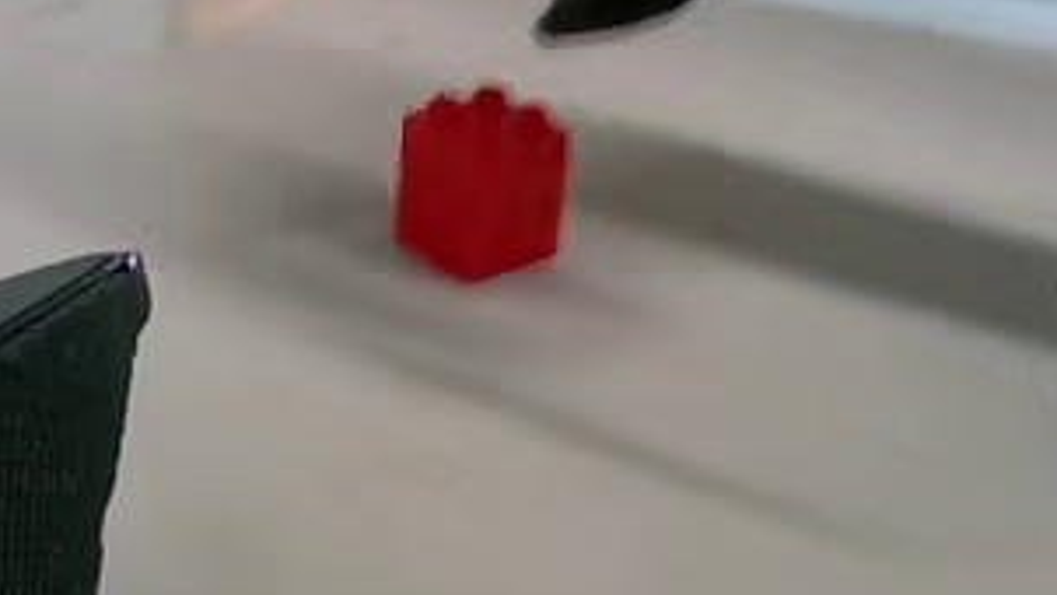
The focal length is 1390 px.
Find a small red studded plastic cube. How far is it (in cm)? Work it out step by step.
Pixel: (484, 176)
Endpoints: (475, 283), (491, 84)
Size in the image = √((491 − 475)² + (283 − 84)²) = 200 px
Actual size ≈ 4.9 cm
Distance = focal length × actual size ÷ size in the image = 1390 × 4.9 ÷ 200 = 34.1 cm
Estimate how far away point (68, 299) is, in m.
0.089
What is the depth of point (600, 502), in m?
0.262
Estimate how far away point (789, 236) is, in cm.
38.3
